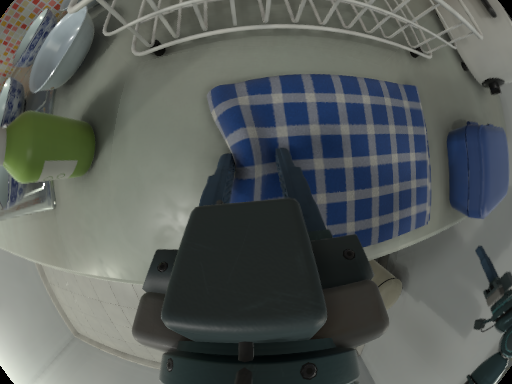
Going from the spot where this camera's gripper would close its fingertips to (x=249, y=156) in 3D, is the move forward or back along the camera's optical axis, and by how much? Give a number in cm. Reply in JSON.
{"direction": "back", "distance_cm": 1.8}

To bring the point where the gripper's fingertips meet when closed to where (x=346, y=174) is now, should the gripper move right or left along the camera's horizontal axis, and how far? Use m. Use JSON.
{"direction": "right", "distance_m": 0.092}

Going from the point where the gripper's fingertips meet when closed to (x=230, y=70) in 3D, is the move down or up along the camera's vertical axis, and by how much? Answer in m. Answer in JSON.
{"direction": "up", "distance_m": 0.093}

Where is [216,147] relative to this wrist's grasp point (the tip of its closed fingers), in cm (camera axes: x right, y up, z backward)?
(-3.6, 1.2, -0.5)

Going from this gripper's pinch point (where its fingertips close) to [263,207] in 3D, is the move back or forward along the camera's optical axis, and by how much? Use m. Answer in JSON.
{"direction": "back", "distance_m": 0.117}

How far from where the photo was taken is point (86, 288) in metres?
1.136

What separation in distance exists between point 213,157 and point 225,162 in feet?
0.104

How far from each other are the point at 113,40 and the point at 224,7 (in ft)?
0.544

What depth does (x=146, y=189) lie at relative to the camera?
6.87 inches

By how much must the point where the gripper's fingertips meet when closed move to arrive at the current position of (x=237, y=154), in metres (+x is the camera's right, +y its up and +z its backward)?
(-0.014, 0.002, 0.012)

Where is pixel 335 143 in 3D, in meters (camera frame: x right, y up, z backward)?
(0.078, 0.048, -0.168)

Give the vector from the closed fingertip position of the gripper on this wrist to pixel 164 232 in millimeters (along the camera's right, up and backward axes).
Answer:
(-97, -74, -15)

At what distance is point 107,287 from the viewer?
112.5cm

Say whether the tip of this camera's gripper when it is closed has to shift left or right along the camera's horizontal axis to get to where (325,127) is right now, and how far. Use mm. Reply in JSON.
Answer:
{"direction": "right", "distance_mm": 69}

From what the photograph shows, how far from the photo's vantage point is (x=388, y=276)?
2.590 ft

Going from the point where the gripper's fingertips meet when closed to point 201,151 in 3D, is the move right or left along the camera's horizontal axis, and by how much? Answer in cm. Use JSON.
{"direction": "left", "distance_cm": 5.1}

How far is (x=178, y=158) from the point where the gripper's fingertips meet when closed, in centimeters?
7.6

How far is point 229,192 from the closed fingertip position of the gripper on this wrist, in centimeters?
5.0

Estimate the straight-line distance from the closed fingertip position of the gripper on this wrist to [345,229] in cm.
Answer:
11.8

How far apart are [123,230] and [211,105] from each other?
0.570 ft
